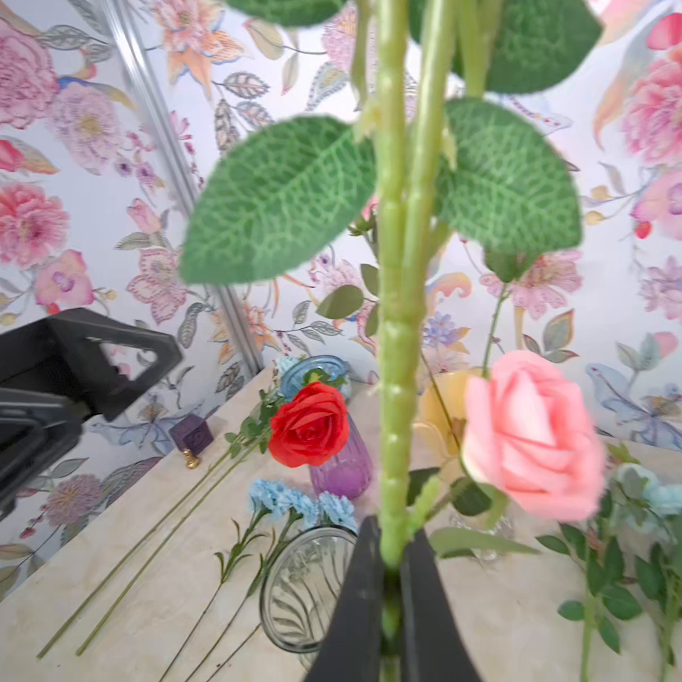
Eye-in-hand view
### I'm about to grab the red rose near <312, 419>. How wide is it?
Maybe 3.3 inches.

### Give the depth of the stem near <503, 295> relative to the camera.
It's roughly 24.4 inches from the lens.

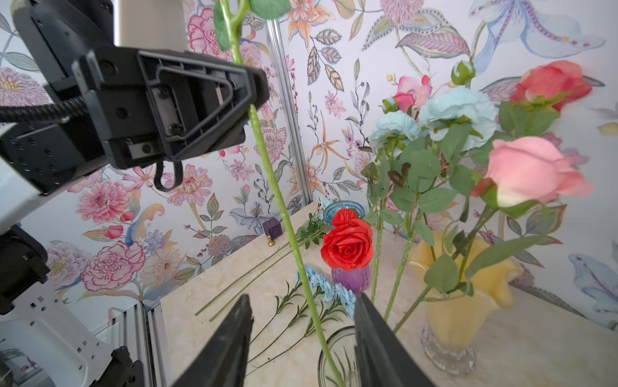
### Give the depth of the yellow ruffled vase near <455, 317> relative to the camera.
It's roughly 13.3 inches from the lens.

